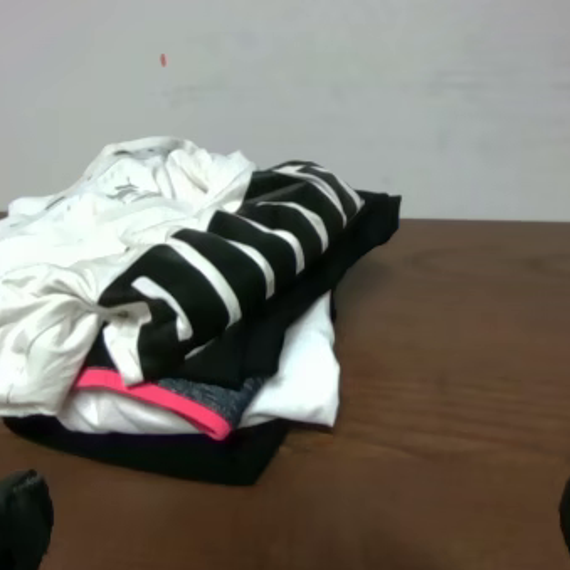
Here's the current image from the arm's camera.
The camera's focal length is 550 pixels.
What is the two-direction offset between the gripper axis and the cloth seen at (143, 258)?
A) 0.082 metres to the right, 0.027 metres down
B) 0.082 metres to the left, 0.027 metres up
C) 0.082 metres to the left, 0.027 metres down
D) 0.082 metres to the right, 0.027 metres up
C
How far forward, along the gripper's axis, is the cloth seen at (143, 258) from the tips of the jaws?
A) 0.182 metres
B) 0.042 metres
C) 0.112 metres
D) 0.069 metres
A
